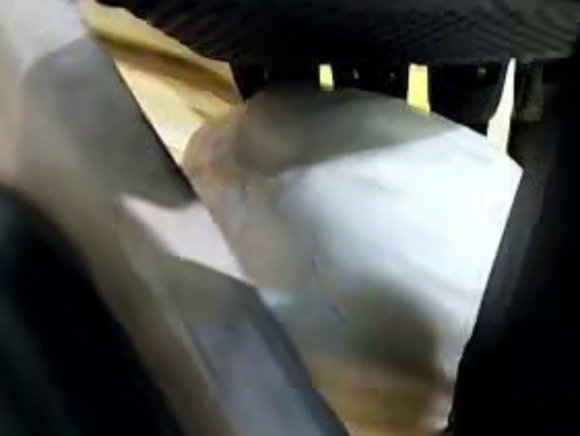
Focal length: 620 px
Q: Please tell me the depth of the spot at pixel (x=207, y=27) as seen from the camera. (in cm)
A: 7.2
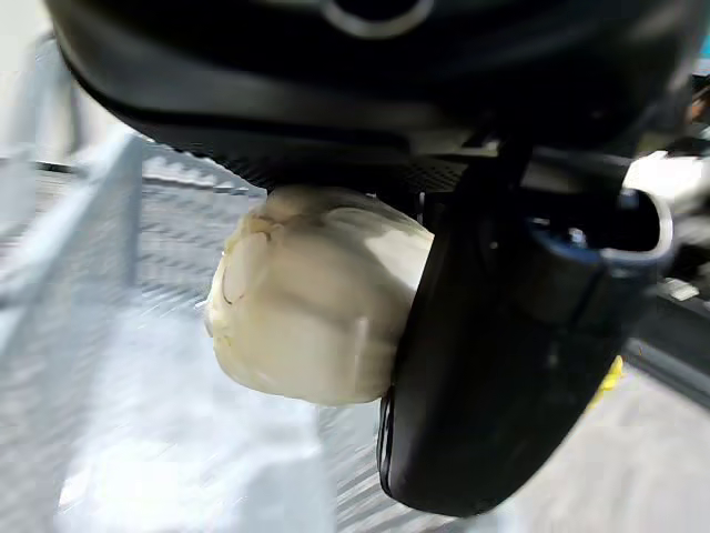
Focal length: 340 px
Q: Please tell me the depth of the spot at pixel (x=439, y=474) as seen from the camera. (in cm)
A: 7.3
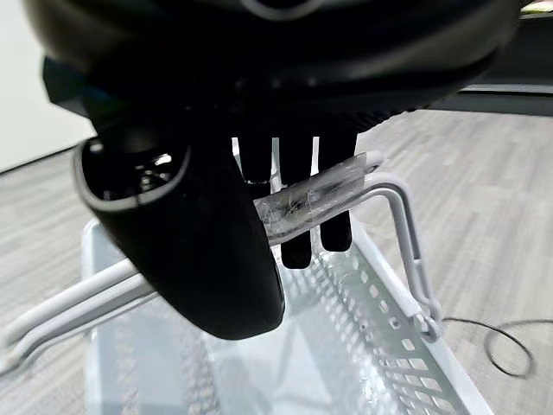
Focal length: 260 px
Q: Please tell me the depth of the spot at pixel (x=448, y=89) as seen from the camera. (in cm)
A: 6.1
